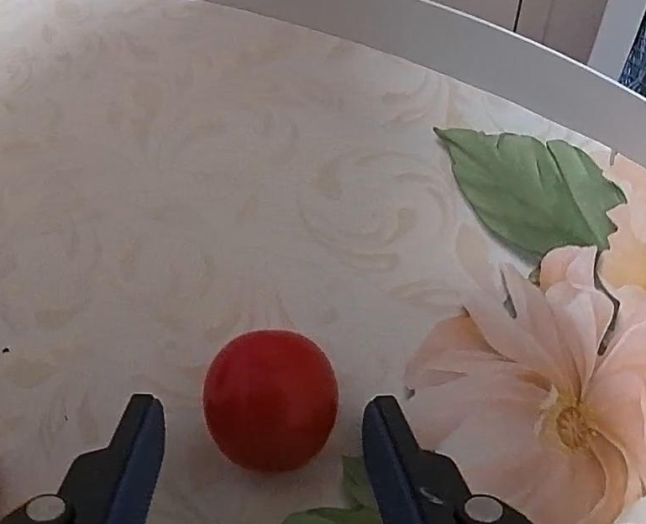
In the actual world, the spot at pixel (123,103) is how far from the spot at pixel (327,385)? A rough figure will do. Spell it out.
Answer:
One hundred forty-eight millimetres.
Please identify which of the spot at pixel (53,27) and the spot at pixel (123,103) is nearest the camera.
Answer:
The spot at pixel (123,103).
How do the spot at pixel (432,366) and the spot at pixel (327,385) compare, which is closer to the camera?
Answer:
The spot at pixel (327,385).
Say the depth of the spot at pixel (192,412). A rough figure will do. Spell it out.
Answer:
One hundred twenty-seven millimetres.
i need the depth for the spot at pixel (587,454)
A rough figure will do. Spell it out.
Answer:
One hundred seventeen millimetres.
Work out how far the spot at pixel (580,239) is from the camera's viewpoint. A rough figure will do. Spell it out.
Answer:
One hundred fifty-two millimetres.
